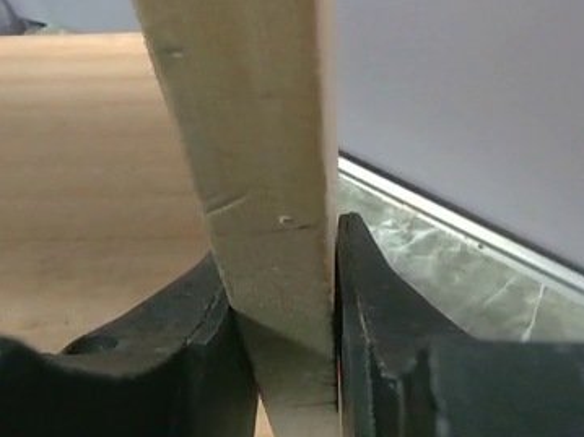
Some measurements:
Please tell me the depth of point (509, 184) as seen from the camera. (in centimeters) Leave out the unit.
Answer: 43.3
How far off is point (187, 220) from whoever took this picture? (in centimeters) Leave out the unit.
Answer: 22.6
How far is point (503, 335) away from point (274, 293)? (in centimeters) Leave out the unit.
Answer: 36.8
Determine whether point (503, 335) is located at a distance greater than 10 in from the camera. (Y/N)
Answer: Y
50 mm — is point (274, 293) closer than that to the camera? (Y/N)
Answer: N
